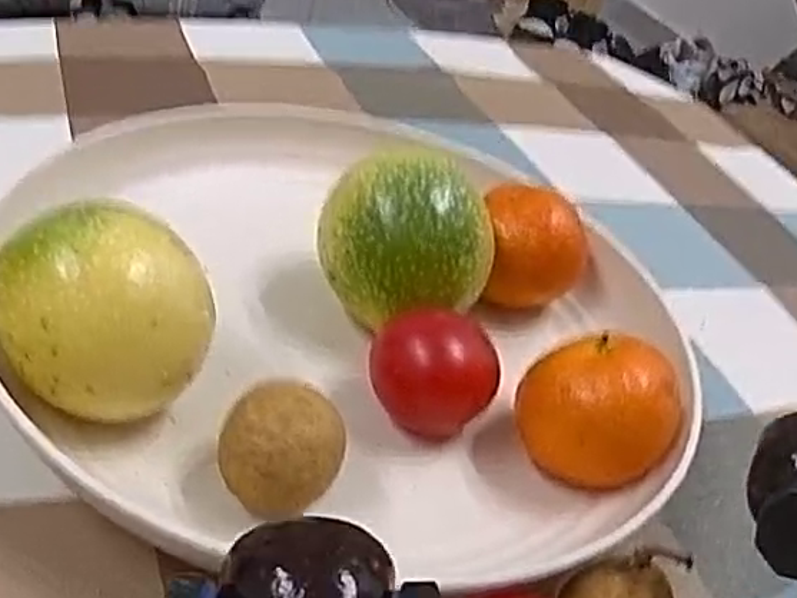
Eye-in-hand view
Ignore everything else; how wide is the small brown fruit at [282, 444], in centimetres? 2.8 centimetres
please estimate depth for the large green fruit at [401, 225]
Use centimetres. 22.1 centimetres
